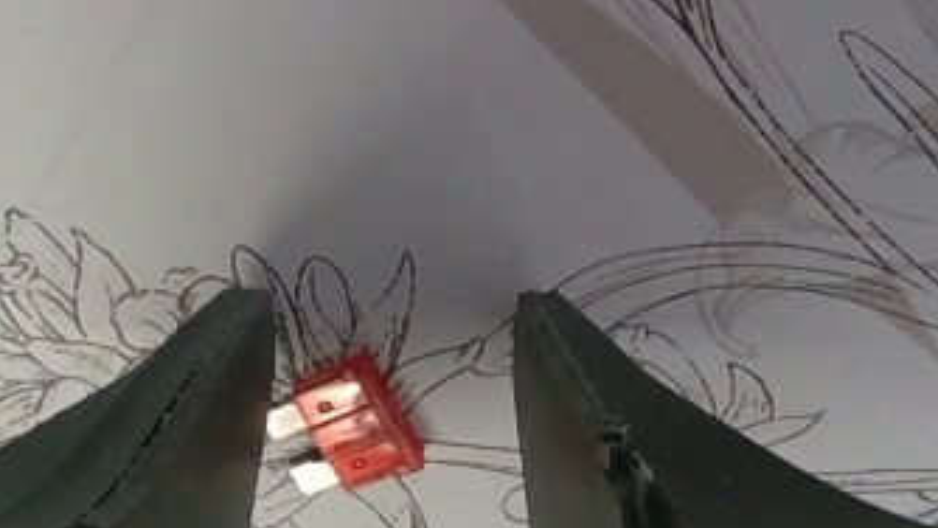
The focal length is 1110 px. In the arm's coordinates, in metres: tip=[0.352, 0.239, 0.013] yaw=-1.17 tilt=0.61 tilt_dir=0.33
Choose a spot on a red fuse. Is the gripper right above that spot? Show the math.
Red fuse: at (349, 408)
Going straight down, the gripper lands at: (368, 306)
Offset right in the image ≈ -0.003 m
Offset up in the image ≈ -0.014 m
Image right, in the arm's axes = (cos(yaw), sin(yaw)) = (cos(-1.17), sin(-1.17)) = (0.390, -0.921)
Image up, in the arm's axes = (-sin(yaw), cos(yaw)) = (0.921, 0.390)
Move = offset right · image right + offset up · image up = -0.003 · (0.390, -0.921) + (-0.014) · (0.921, 0.390) = (-0.014, -0.003) m
New position = tip + move = (0.352, 0.239) + (-0.014, -0.003) = (0.338, 0.236) m
Length of the move = √((-0.014)² + (-0.003)²) = 0.014 m
Lined up (within 0.02 m)? 0.014 < 0.02, so yes
